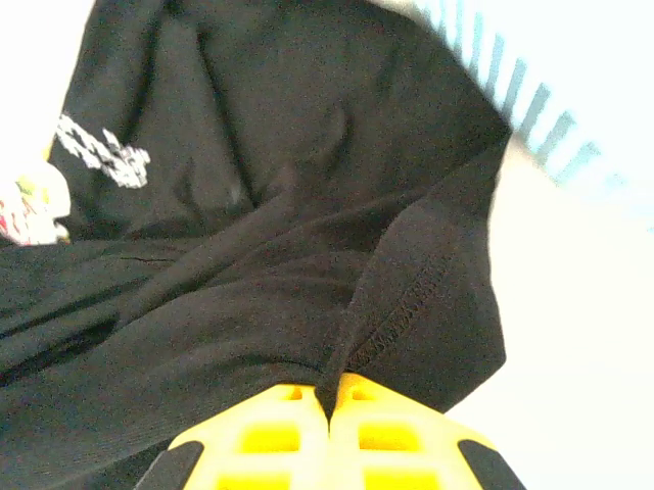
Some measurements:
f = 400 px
Where along the depth axis is the stitched hem at (409, 307), counting from the camera in mm? Tell me briefly. Around 143 mm.
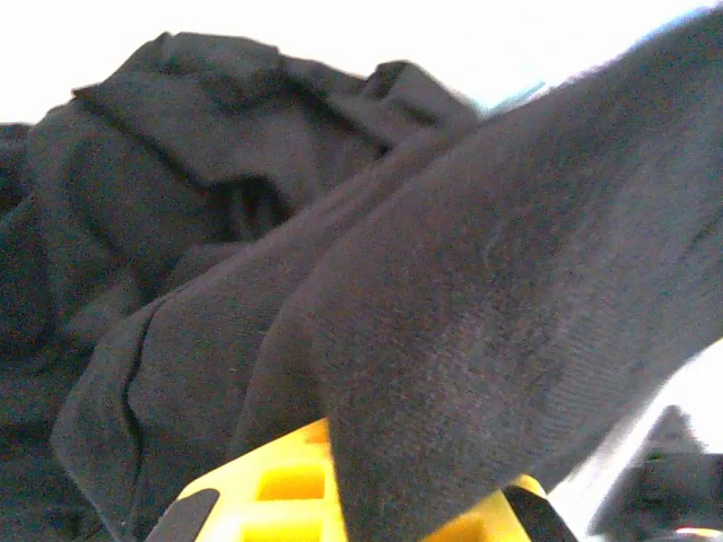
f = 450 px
Where along the depth axis is the black cloth at (475, 294), counting from the camera in mm? Tell me briefly. Around 67 mm.
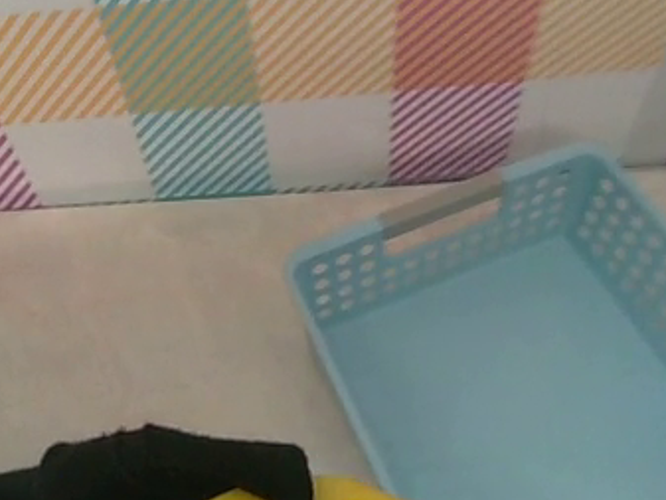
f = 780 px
Where along the depth axis is the blue basket at (597, 384), counting from the camera in mm? Tell me briefly. Around 475 mm.
